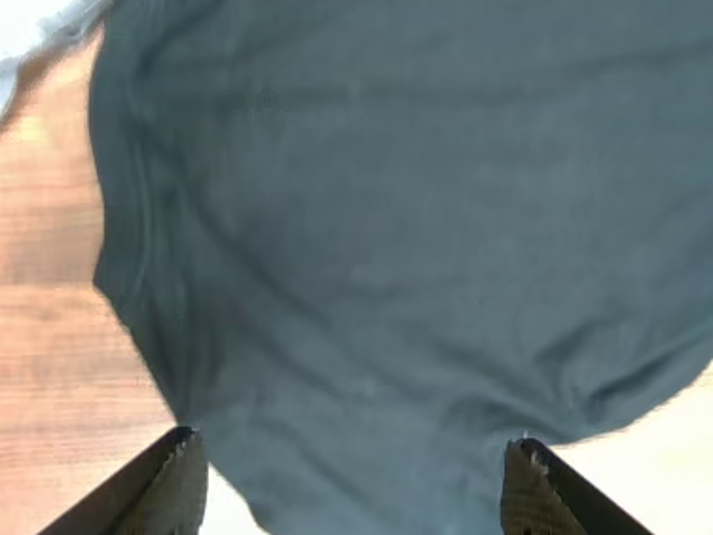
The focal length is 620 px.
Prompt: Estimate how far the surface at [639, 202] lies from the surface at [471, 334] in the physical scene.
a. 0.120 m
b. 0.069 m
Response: a. 0.120 m

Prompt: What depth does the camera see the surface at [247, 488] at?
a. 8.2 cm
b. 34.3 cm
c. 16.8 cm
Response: b. 34.3 cm

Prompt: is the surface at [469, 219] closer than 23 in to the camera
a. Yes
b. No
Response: a. Yes

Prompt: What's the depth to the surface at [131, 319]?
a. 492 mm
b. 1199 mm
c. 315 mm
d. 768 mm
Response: c. 315 mm

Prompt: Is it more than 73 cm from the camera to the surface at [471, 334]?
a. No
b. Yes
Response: a. No

